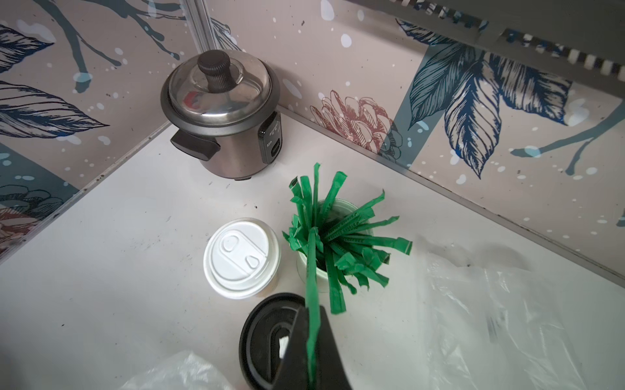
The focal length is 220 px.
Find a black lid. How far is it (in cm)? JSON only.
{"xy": [270, 321], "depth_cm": 22.4}
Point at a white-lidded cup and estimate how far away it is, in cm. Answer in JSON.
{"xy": [242, 253], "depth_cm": 25.3}
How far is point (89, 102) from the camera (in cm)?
46.6
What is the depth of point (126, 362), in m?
0.344
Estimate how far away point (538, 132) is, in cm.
38.4
